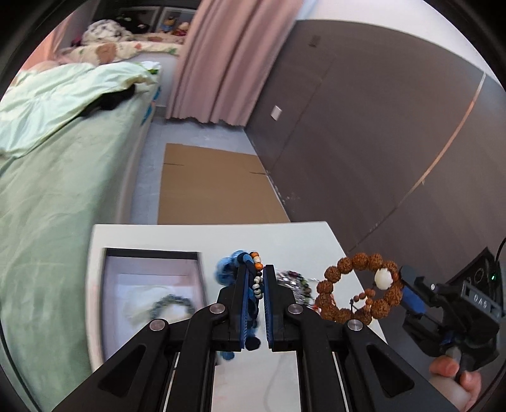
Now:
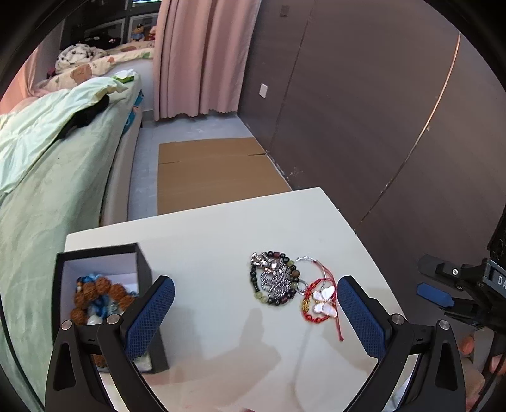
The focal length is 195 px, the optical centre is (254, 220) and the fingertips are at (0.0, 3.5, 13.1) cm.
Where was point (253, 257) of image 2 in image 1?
[277, 274]
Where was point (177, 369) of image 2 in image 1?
[222, 366]
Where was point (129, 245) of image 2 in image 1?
[189, 253]
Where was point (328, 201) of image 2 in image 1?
[332, 236]
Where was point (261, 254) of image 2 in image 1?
[284, 272]
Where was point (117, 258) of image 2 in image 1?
[171, 262]
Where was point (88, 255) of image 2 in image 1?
[138, 257]
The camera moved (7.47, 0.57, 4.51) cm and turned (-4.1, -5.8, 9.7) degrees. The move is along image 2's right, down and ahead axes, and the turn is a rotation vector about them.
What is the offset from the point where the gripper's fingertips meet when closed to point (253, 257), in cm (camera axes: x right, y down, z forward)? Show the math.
Match in image 1: (277, 274)
Lens distortion: small
With the camera's turn undone = (277, 274) rotated by (4.1, 5.8, -9.7) degrees = (304, 254)
Parallax in x = 304 - 253 = 51 px
Pixels from centre = 304 - 254 = 50 px
Depth = (focal length × move right - pixels from centre × move ahead) / parallax = (195 × 7.47 - 50 × 4.51) / 51 = (1456.65 - 225.5) / 51 = 1231.15 / 51 = 24.1 cm
Right of the camera = (x - centre x) × depth / focal length = (253 - 254) × 24.1 / 195 = -0.1 cm
Down from the camera = (y - centre y) × depth / focal length = (257 - 220) × 24.1 / 195 = 4.6 cm
From the fingertips = (right, down, depth) - fingertips = (-0.1, 4.6, 24.1) - (0.0, 3.5, 13.1) = (-0.1, 1.1, 11.0) cm
Between the fingers? no
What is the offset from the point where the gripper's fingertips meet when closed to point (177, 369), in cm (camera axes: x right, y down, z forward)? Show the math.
Match in image 1: (222, 366)
Lens distortion: too large to triangulate
Depth by eye ≈ 13.9 cm
Right of the camera ≈ -7.5 cm
Down from the camera ≈ 14.6 cm
From the fingertips = (right, down, depth) - fingertips = (-7.5, 14.6, 13.9) - (0.0, 3.5, 13.1) = (-7.5, 11.1, 0.8) cm
Between the fingers? no
